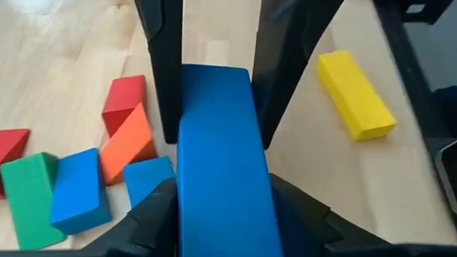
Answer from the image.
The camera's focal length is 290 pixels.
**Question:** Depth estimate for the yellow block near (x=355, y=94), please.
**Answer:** From where the picture was taken, the yellow block near (x=355, y=94) is about 20.5 cm away.

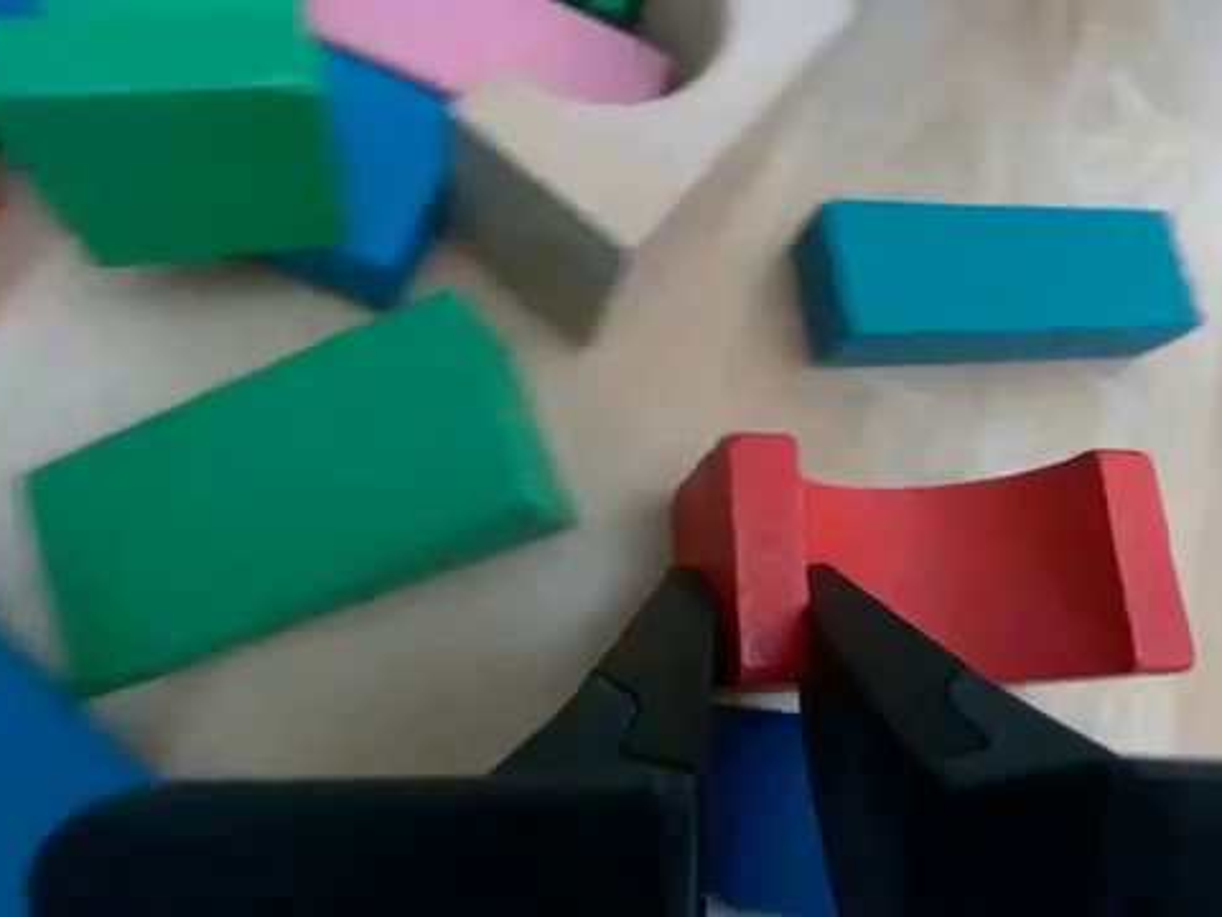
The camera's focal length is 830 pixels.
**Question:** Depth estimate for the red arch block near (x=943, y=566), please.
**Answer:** From where the picture was taken, the red arch block near (x=943, y=566) is about 11.9 cm away.

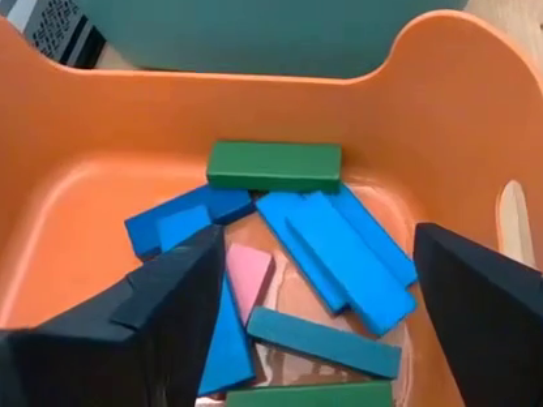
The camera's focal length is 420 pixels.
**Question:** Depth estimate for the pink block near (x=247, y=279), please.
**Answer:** From where the picture was taken, the pink block near (x=247, y=279) is about 22.4 cm away.

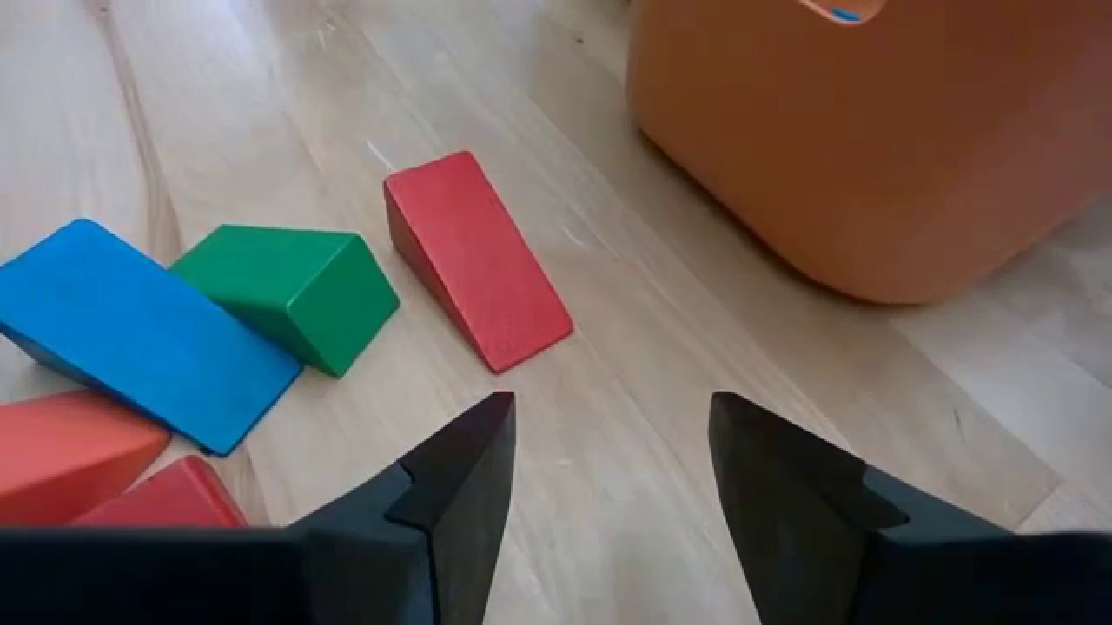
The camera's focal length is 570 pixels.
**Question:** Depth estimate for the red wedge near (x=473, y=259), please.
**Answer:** From where the picture was taken, the red wedge near (x=473, y=259) is about 16.2 cm away.

